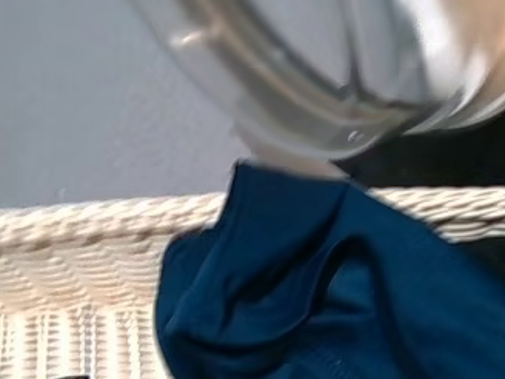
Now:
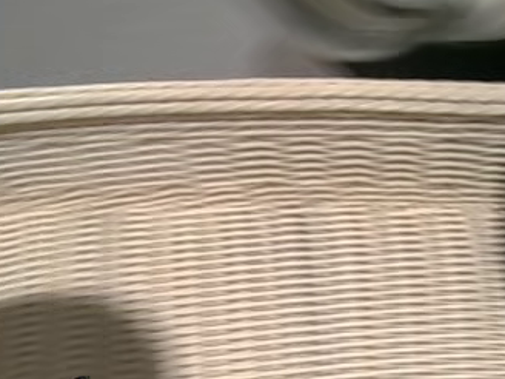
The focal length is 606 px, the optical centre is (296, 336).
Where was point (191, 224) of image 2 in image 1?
hidden
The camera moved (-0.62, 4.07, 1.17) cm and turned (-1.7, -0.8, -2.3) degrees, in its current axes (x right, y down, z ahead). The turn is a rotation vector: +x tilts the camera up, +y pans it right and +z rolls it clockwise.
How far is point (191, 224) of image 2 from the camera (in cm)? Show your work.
Same point in image 1: hidden, so can't triangulate
Depth by eye ~ 31.9 cm
